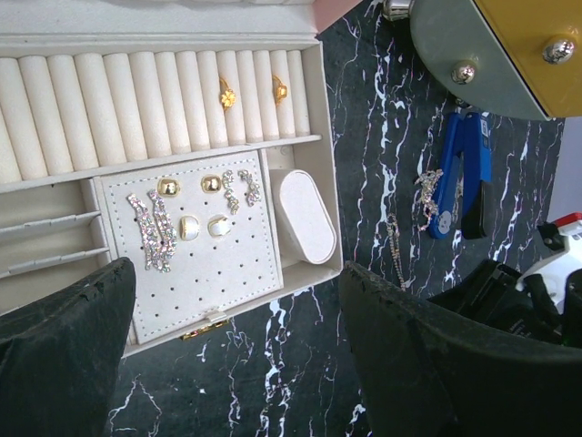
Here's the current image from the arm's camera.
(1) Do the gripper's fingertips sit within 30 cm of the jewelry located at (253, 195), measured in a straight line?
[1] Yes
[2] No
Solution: [1]
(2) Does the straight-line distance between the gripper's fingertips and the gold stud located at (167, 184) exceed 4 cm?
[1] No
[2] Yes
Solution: [2]
